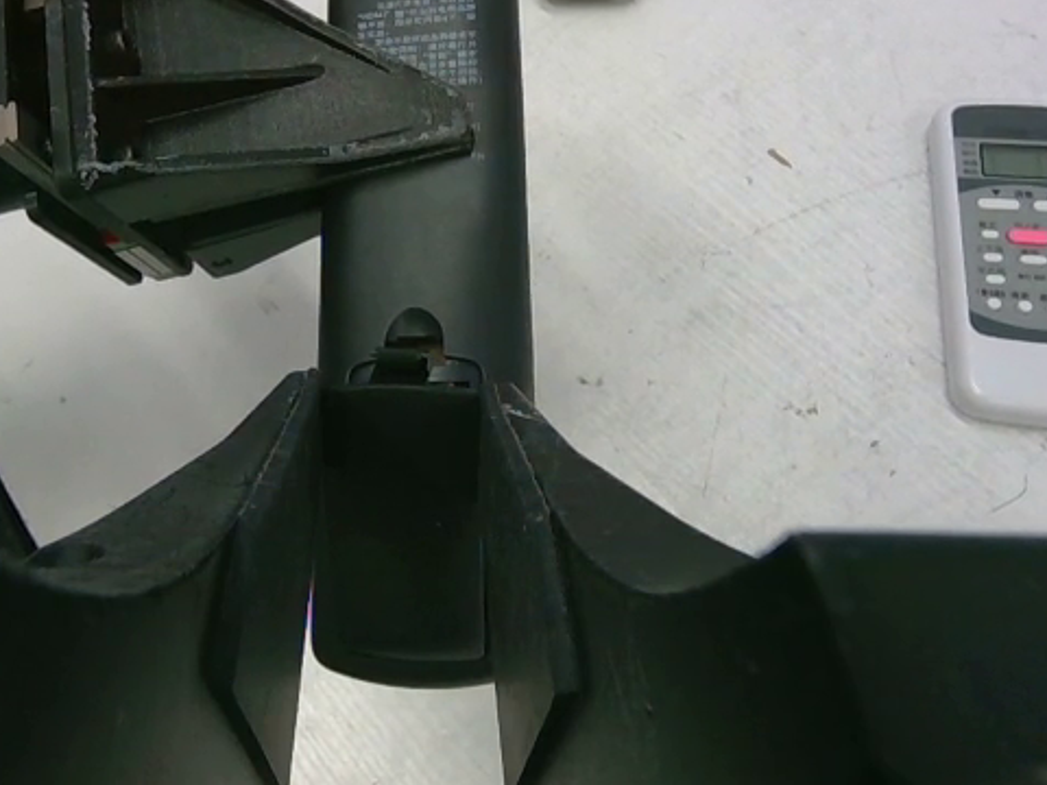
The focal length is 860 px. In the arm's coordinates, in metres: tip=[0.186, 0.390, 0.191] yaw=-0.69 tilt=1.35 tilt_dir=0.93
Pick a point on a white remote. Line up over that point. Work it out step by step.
White remote: at (1019, 230)
Spot straight below the gripper: (414, 424)
Error right in the image ≈ 0.196 m
Error up in the image ≈ 0.115 m
Image right, in the arm's axes = (cos(yaw), sin(yaw)) = (cos(-0.69), sin(-0.69)) = (0.771, -0.637)
Image up, in the arm's axes = (-sin(yaw), cos(yaw)) = (0.637, 0.771)
Move = error right · image right + error up · image up = 0.196 · (0.771, -0.637) + 0.115 · (0.637, 0.771) = (0.224, -0.036) m
New position = tip + move = (0.186, 0.390) + (0.224, -0.036) = (0.410, 0.354) m
Length of the move = √(0.224² + (-0.036)²) = 0.227 m
Lined up before moving (within 0.02 m)? 0.227 ≥ 0.02, so no
